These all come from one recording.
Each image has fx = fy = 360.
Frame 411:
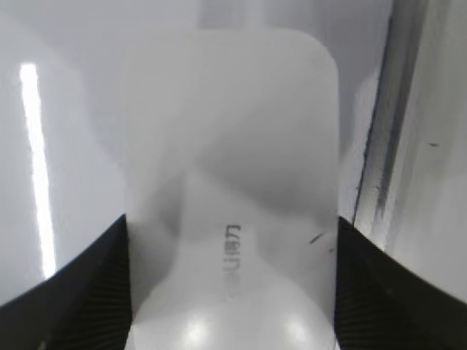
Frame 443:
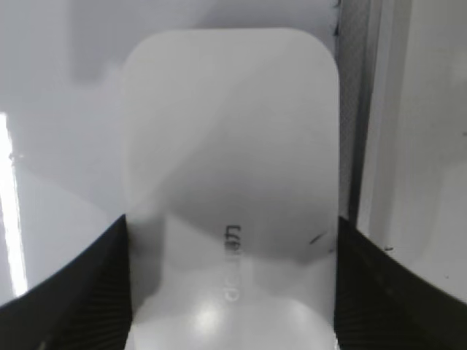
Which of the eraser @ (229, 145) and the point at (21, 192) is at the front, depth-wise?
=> The eraser @ (229, 145)
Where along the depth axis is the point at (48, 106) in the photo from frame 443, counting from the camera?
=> 12.9 cm
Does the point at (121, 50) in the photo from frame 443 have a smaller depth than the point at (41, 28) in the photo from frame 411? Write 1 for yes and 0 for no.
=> 1
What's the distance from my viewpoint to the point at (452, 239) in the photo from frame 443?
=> 14.5 cm
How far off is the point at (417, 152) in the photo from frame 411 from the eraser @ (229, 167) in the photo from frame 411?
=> 12.2 cm
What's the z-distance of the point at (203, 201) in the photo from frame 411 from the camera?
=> 10.2 cm
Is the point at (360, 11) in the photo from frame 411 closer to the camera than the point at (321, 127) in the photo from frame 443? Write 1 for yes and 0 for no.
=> 0
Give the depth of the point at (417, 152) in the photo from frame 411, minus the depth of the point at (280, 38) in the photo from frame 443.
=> 8.4 cm
